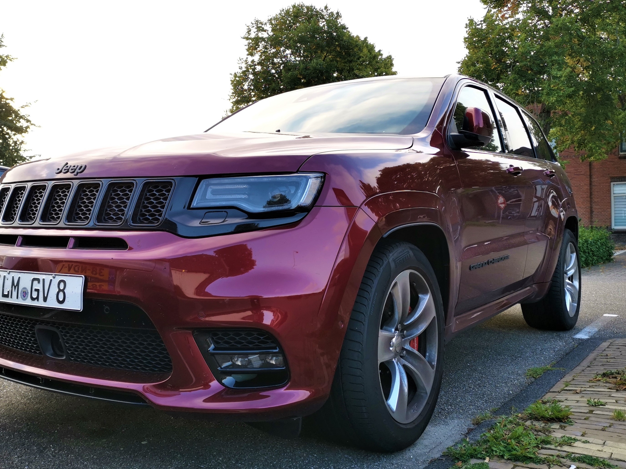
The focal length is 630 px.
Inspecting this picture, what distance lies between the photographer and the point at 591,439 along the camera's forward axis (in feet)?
8.68

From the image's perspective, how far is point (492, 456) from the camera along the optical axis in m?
2.49

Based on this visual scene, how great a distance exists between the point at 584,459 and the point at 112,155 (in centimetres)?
213

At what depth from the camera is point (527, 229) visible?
416cm

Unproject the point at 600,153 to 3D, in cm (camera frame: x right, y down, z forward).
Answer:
(884, -250, 1986)

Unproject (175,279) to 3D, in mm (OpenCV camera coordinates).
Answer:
(-453, 149, 2069)

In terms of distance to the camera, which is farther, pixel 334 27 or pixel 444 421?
pixel 334 27

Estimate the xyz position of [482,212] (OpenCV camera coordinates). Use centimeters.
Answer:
(90, -12, 340)

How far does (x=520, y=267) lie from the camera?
409cm

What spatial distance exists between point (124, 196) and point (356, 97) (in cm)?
175

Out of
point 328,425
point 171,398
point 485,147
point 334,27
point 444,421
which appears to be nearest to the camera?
point 171,398

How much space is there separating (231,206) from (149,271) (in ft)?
1.16

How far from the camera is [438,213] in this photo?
2.88m

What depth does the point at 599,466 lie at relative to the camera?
2353 mm

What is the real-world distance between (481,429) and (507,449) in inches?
14.8

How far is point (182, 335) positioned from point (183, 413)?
25cm

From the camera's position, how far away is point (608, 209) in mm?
27937

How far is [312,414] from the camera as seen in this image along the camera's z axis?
2.48 meters

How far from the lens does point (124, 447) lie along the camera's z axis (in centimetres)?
258

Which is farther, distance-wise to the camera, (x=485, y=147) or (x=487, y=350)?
(x=487, y=350)

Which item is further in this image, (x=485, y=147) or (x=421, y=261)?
(x=485, y=147)

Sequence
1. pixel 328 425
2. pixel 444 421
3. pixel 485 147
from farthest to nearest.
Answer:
pixel 485 147, pixel 444 421, pixel 328 425

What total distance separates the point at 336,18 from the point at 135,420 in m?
34.2
